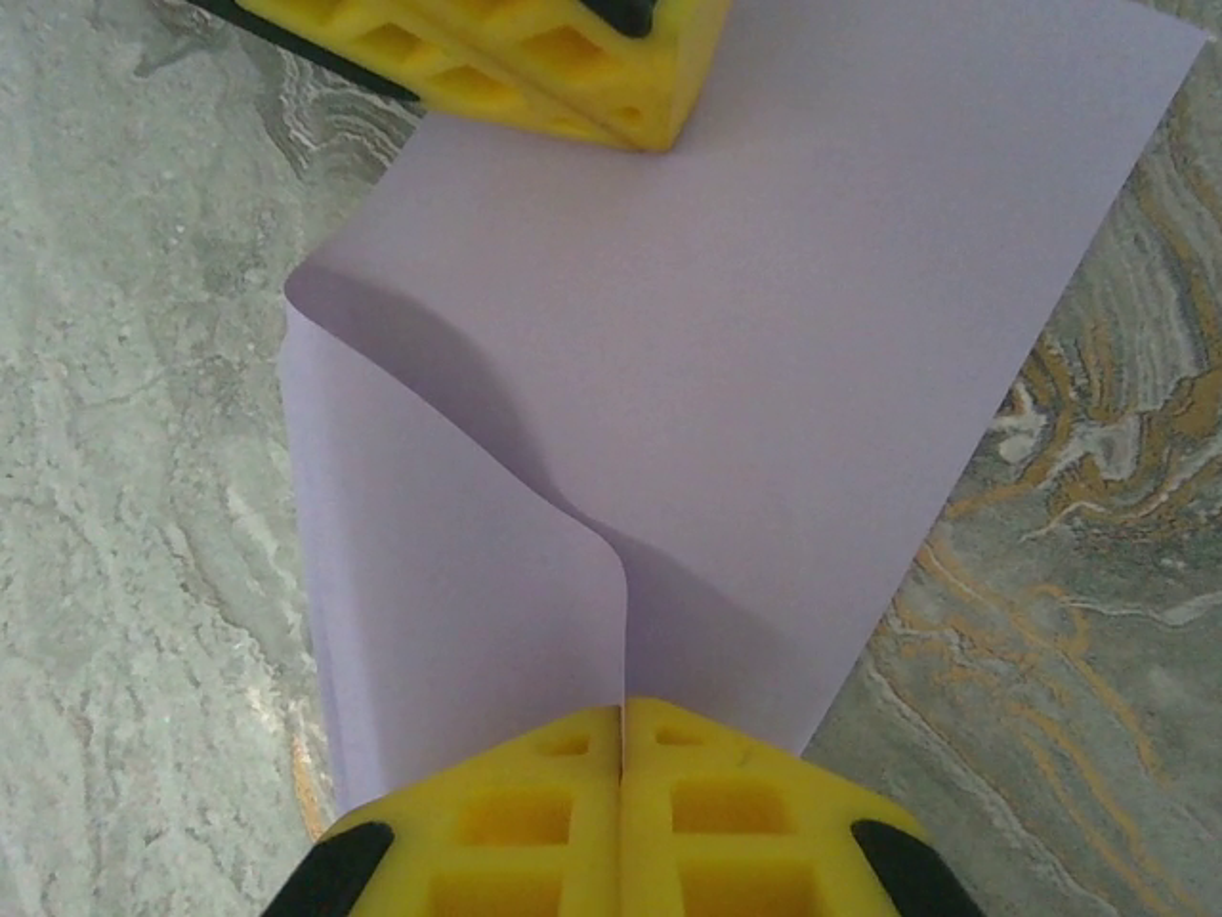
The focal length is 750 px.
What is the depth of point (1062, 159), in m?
0.102
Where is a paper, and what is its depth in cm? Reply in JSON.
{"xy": [745, 344], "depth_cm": 10.5}
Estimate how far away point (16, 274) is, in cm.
12.9
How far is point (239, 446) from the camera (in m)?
0.117
